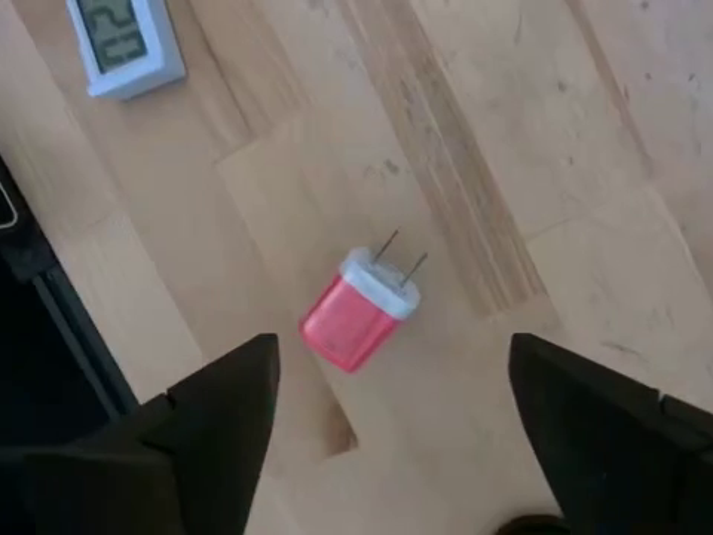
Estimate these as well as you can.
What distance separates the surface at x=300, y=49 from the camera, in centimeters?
17.4 centimeters
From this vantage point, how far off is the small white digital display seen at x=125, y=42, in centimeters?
17.8 centimeters
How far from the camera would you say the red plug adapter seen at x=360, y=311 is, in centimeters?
15.9 centimeters
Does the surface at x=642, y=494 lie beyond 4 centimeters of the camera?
yes
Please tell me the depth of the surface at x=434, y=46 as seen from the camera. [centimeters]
16.4 centimeters
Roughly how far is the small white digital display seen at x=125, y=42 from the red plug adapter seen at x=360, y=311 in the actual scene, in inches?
5.2 inches
